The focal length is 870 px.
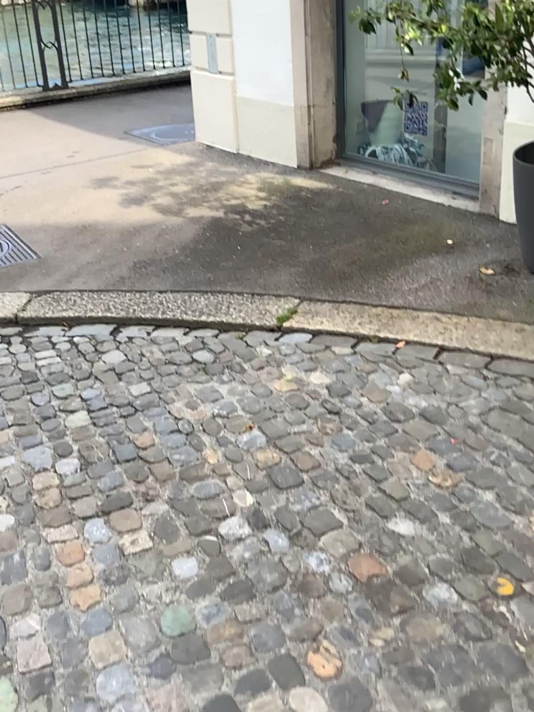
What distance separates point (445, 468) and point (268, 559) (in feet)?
2.21

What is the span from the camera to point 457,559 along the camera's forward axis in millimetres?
2333

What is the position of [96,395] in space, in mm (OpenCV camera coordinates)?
(-679, 154, 3478)

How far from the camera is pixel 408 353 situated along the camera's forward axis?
355cm

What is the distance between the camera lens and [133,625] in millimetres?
2221

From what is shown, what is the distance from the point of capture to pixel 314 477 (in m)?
2.78

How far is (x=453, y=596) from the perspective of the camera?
2204 mm

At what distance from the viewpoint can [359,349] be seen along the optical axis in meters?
3.63

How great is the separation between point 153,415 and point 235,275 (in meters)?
1.38

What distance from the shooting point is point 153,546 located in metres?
2.52

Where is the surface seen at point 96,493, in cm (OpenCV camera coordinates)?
(-55, 44, 281)

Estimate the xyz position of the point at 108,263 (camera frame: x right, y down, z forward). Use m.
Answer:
(-0.88, -0.52, 4.84)

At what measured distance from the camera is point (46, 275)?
15.6 ft

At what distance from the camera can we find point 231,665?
6.75 feet
